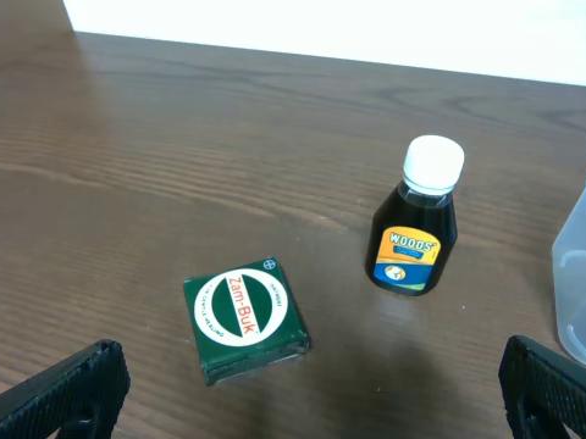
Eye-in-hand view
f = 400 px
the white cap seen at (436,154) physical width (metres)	0.030
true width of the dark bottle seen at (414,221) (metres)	0.046
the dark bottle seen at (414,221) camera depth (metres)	0.236
